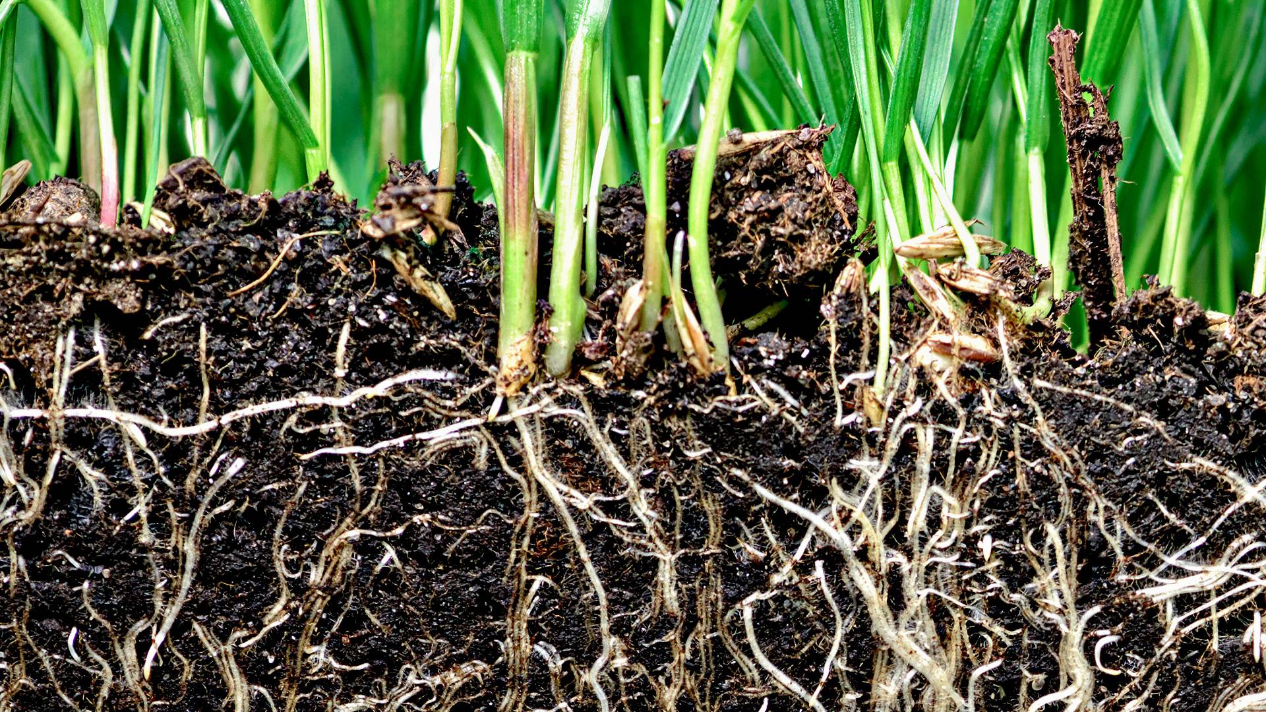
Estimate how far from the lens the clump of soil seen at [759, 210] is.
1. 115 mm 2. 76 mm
2.

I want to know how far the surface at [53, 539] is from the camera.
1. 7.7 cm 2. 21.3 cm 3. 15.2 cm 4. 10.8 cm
1.

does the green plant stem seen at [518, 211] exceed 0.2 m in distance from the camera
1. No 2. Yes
1.

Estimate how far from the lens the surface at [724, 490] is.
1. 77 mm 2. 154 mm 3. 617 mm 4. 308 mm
1.

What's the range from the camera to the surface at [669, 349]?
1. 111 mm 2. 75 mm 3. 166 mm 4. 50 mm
2.

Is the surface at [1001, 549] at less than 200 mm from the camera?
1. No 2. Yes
2.

